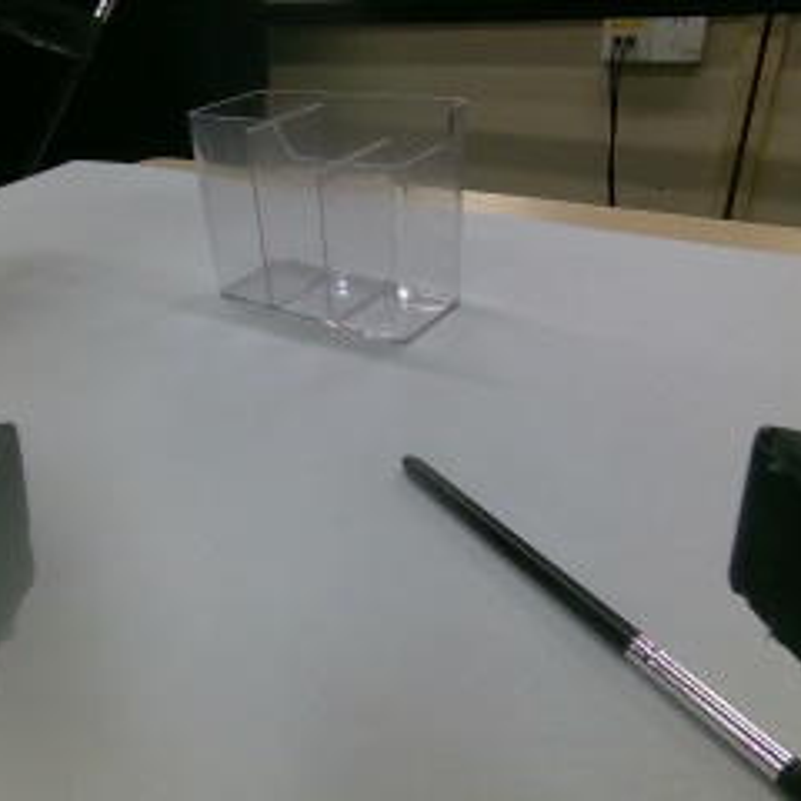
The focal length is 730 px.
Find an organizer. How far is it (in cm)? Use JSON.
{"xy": [332, 168], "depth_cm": 31.9}
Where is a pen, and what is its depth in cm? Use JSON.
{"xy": [779, 762], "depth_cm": 16.3}
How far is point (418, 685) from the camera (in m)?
0.192
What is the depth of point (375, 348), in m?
0.347
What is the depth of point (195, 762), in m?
0.179
